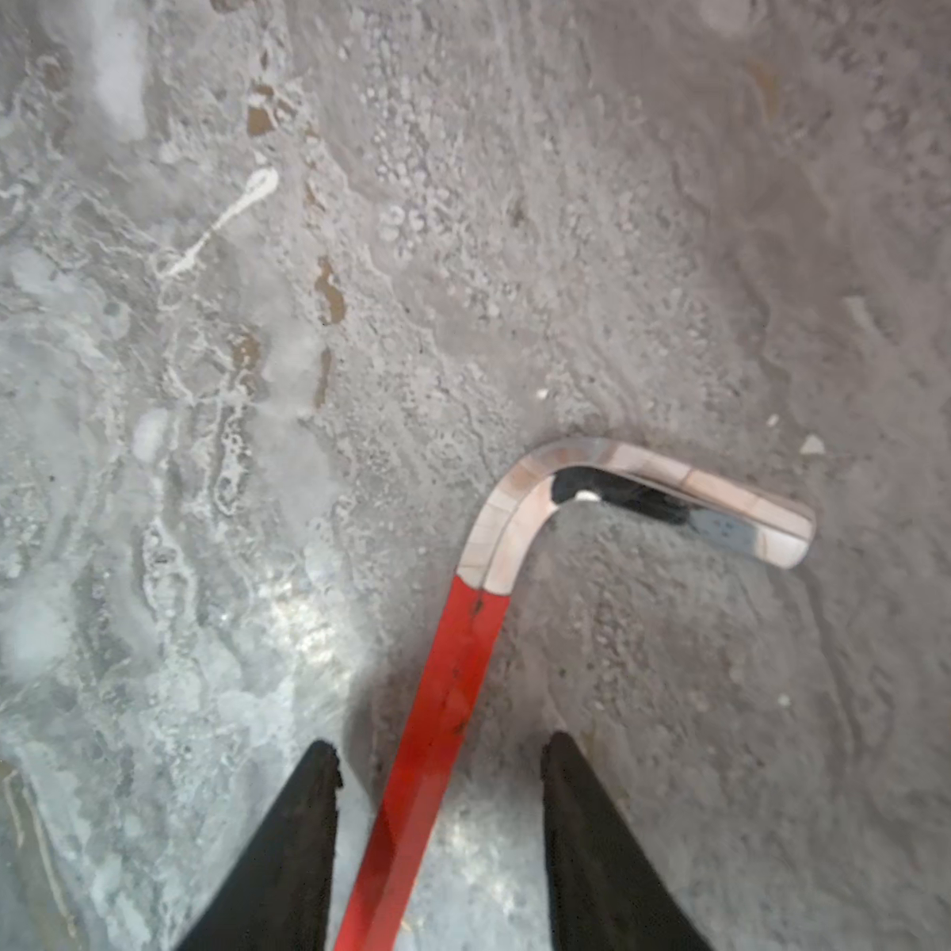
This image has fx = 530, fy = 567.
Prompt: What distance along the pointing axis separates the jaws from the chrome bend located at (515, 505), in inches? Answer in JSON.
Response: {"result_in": 0.9}

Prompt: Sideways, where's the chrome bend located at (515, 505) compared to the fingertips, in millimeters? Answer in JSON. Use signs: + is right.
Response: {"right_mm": 17}

